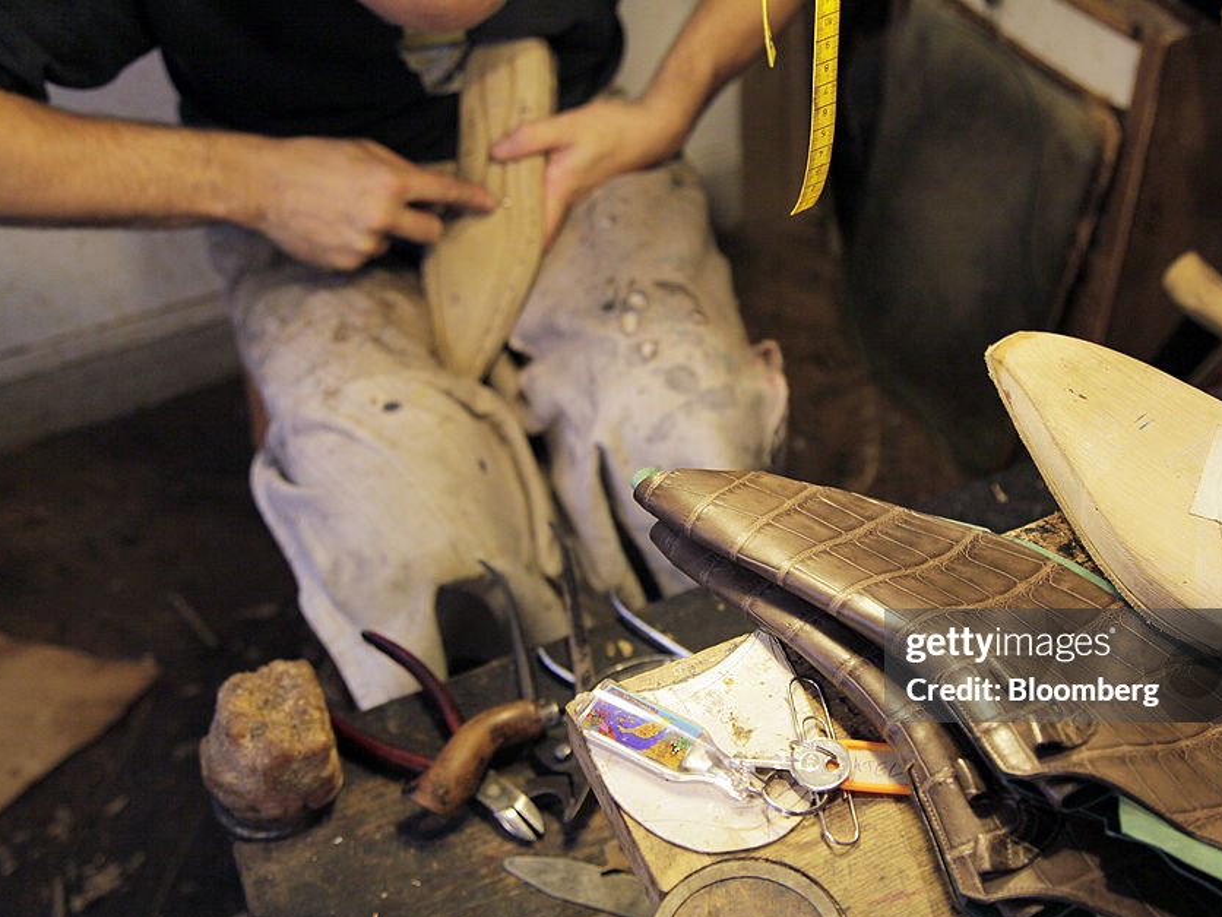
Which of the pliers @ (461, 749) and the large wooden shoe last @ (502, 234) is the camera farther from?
the large wooden shoe last
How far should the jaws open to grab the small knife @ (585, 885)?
~2.2 centimetres
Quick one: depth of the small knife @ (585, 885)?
~95.8 centimetres
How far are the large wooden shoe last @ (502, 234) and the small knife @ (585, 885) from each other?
~50.8 centimetres
